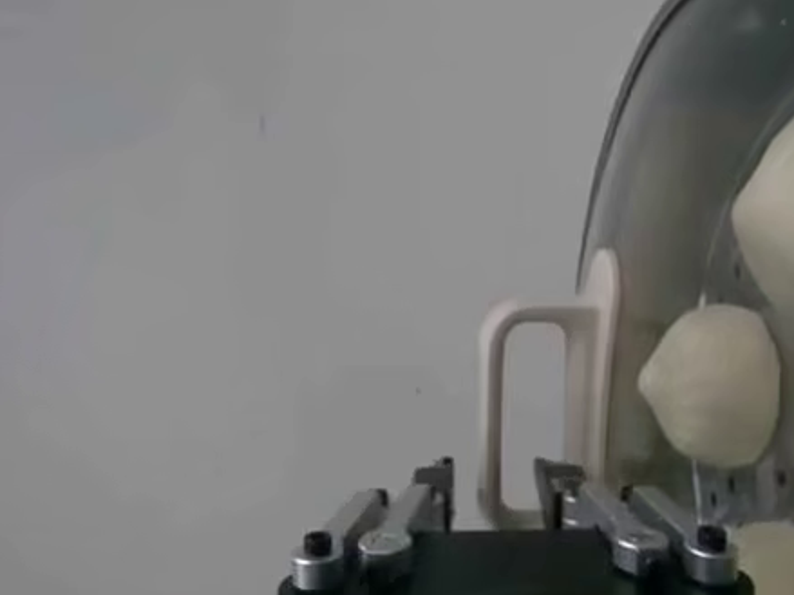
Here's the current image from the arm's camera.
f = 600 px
The estimated depth of the pale round bun at (709, 373) from the camera is 263mm.
The true width of the pale round bun at (709, 373) is 59mm.
